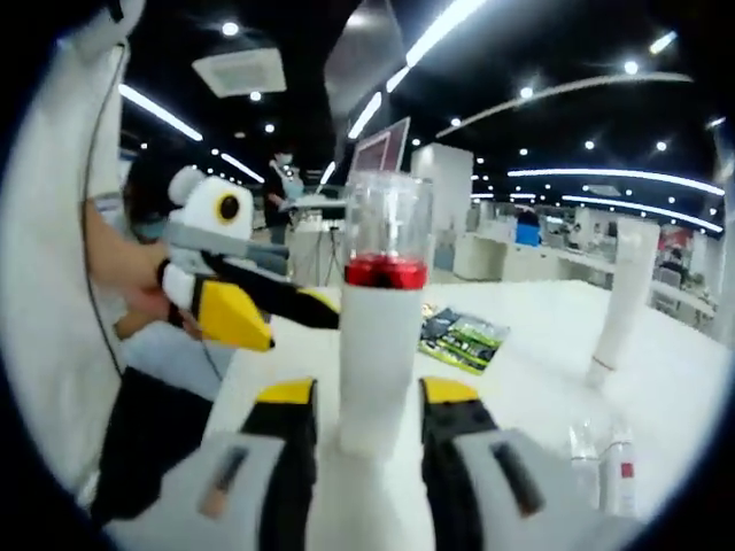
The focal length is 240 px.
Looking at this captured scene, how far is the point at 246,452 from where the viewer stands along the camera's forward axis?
4.7 centimetres

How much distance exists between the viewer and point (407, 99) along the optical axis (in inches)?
114.57

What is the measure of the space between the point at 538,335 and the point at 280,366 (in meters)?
0.37

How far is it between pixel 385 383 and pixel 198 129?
5.36 meters

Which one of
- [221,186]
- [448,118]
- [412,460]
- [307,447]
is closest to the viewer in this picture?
[307,447]

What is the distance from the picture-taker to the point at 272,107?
9.579 feet

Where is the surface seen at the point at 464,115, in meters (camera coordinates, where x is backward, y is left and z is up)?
(-3.036, -1.536, 2.558)

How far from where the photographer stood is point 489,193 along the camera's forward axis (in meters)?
4.96

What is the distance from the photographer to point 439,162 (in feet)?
13.68

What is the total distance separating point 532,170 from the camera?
4.17m

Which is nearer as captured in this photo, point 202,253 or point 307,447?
point 307,447

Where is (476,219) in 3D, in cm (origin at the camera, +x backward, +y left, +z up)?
(-367.6, -178.7, 90.8)

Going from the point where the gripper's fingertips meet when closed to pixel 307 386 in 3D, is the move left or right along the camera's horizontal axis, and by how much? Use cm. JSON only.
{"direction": "left", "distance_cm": 3.9}

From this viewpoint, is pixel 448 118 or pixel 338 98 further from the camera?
pixel 448 118

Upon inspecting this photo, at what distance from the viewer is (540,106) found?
6.651 ft

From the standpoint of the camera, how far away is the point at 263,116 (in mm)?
3205

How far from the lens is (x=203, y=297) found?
0.10 m

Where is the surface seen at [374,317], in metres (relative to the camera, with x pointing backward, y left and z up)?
(-0.096, -0.002, -0.017)

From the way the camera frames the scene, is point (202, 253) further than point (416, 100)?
No

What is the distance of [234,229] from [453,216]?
4620 millimetres

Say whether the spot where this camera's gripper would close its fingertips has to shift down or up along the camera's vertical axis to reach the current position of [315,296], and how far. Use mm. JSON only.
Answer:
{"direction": "up", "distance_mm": 39}

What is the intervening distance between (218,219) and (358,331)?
15.4 cm

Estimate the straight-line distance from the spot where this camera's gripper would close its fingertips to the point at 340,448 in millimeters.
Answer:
71

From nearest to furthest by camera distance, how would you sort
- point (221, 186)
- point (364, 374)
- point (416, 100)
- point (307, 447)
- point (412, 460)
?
1. point (307, 447)
2. point (364, 374)
3. point (412, 460)
4. point (221, 186)
5. point (416, 100)

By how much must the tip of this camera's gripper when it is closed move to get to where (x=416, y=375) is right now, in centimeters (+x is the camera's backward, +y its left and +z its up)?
(-9.8, -3.7, -4.8)

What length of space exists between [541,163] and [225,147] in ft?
23.05

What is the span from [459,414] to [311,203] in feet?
1.66
